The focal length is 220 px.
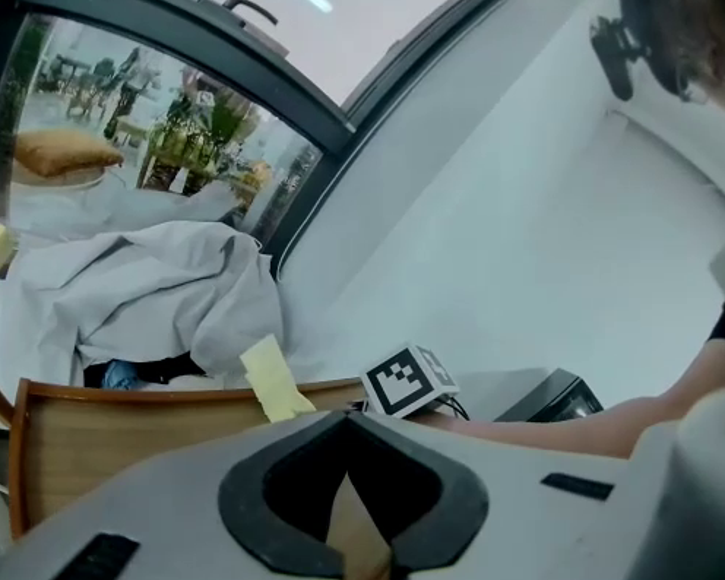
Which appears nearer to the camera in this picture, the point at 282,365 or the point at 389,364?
the point at 389,364

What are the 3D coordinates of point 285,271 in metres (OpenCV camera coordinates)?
(-0.226, -0.059, 0.628)

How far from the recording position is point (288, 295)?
608 mm

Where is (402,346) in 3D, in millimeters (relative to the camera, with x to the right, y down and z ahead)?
(42, 58, 221)

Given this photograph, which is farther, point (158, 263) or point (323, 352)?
point (323, 352)

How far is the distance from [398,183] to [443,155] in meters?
0.111

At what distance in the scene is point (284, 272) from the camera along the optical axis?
63.2 cm

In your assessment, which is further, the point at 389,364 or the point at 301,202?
the point at 301,202

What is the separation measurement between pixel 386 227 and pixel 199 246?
417 mm

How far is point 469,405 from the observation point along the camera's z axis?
113.9cm

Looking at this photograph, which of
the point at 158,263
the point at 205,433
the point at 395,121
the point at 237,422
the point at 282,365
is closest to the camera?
the point at 205,433

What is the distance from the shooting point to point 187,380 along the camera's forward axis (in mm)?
360

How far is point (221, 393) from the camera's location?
0.207 meters

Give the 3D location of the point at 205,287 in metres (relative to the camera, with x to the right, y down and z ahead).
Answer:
(-0.326, -0.010, 0.394)

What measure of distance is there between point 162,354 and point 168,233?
294 millimetres

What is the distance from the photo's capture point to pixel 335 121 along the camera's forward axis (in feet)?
1.581

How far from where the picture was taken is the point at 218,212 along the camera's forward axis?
2.014ft

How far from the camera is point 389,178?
47.6cm

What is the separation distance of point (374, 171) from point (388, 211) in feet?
0.399

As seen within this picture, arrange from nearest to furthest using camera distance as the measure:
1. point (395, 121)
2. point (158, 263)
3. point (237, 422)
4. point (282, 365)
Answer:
point (237, 422)
point (282, 365)
point (158, 263)
point (395, 121)

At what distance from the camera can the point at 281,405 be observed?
253 millimetres

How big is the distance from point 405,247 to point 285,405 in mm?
396

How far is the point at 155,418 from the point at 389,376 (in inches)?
9.60
